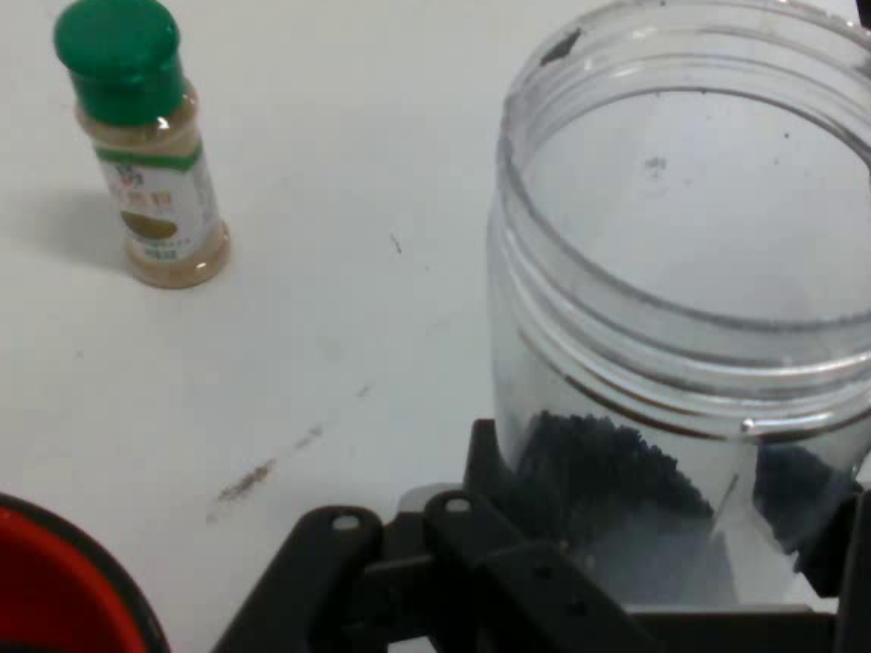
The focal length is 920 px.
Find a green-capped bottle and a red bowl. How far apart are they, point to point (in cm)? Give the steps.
Green-capped bottle: pixel (145, 139), depth ≈ 29.6 cm
Red bowl: pixel (60, 620), depth ≈ 24.3 cm
Offset in the image plane ≈ 13.8 cm
Depth offset = 29.6 - 24.3 = 5.3 cm
Straight-line distance = √(offset in the image plane² + depth offset²) = √(13.8² + 5.3²) = 14.8 cm
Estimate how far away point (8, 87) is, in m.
0.415
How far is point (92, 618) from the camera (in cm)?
22.7
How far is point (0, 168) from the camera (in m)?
0.386
